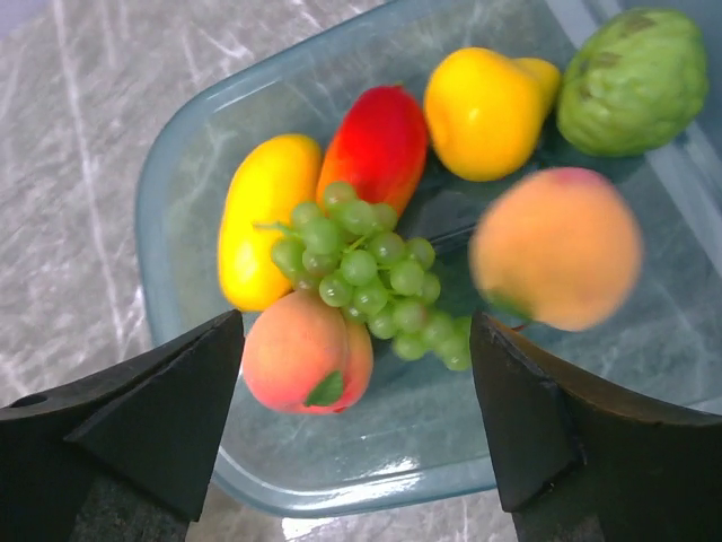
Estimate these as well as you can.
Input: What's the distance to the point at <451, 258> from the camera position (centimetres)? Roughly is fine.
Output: Roughly 30 centimetres
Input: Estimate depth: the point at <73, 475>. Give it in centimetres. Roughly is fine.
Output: Roughly 7 centimetres
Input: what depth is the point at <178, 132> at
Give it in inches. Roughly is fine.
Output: Roughly 14 inches
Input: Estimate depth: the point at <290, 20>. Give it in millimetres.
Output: Roughly 334 millimetres
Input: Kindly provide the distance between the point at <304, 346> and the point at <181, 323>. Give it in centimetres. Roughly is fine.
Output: Roughly 15 centimetres
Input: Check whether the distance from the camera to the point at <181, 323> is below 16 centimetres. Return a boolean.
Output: False
